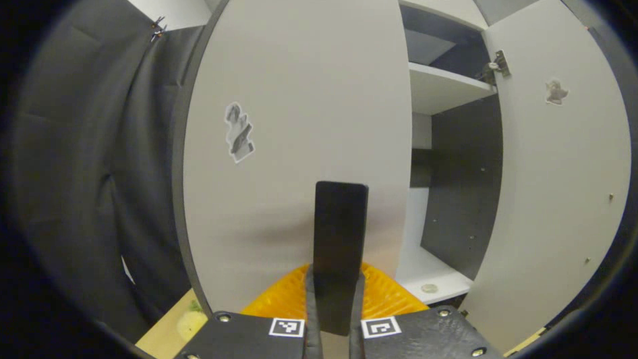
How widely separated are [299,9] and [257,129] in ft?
0.408

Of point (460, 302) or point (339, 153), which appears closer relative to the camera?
point (339, 153)

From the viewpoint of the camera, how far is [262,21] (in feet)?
0.426

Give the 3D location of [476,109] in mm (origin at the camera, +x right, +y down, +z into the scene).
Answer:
(220, -105, 228)

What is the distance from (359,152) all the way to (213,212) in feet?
0.388

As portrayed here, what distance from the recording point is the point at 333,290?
0.113 meters

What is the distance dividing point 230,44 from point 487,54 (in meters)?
0.305

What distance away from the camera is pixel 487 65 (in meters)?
0.171

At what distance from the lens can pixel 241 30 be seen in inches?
5.19

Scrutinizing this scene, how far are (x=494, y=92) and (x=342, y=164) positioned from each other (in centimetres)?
22.7

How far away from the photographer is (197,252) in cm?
15.3

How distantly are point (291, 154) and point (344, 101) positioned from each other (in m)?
0.056

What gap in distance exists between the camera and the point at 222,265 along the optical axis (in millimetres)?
155

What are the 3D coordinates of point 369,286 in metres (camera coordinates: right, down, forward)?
(0.027, 0.069, 0.105)

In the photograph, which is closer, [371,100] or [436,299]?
[371,100]

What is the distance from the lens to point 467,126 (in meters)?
0.257

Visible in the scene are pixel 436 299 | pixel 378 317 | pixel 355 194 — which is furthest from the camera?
pixel 436 299

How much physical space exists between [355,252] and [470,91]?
0.251 meters

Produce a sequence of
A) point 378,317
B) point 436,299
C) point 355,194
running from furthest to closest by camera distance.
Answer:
point 436,299 → point 355,194 → point 378,317

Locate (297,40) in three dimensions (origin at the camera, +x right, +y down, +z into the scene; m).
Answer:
(-0.018, -0.118, 0.131)

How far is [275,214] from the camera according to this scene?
0.484 ft

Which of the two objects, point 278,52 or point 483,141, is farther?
point 483,141

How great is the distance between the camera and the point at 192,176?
14.5 cm
